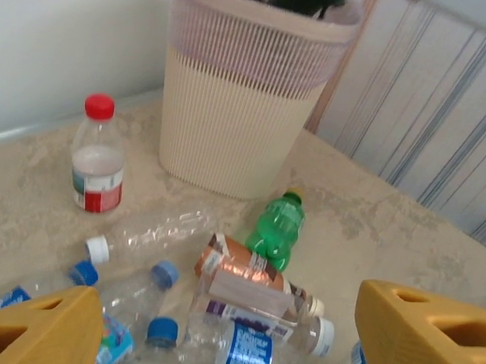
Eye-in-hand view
Report the distance the brownish bottle lies ahead of the fingertips along the gripper's heading. [centimetres] Number only.

25.9

Lateral offset, tool tip to the bin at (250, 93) (centimetres)? Number only. Use signs: + is right.

+3.2

With respect to the gripper, is the brownish bottle located on the left or on the right?

right

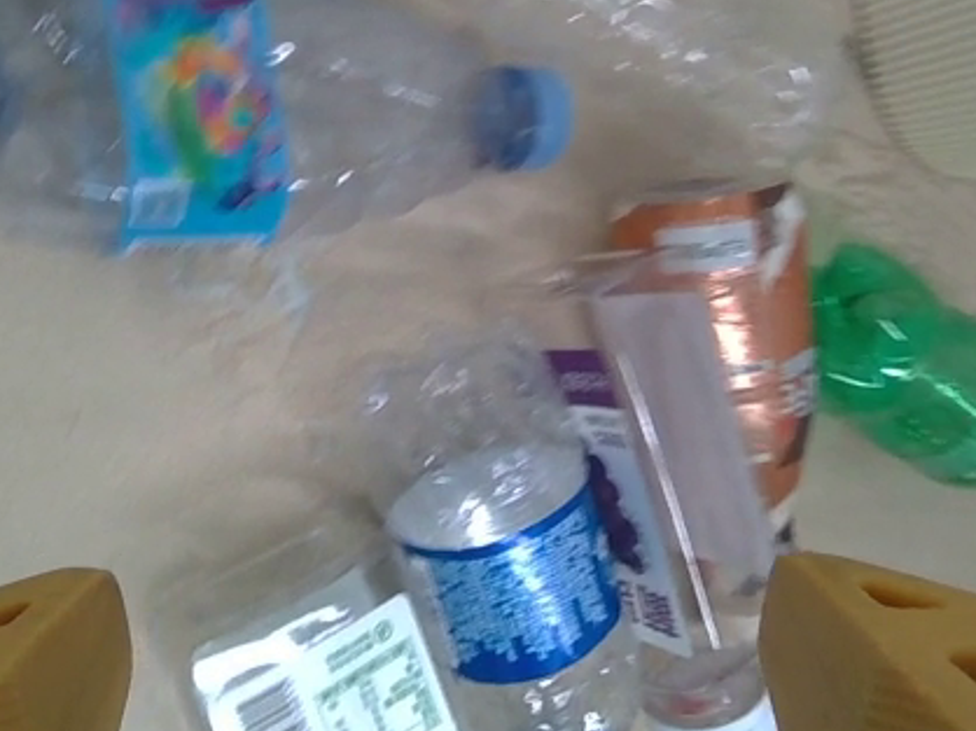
Report the distance the blue-labelled bottle at (510, 615) lies ahead of the fingertips along the gripper's heading. [centimetres] Number only.

9.9

Lateral offset, tool tip to the blue-labelled bottle at (510, 615) (centimetres)? Number only. Count right as positive.

+1.9

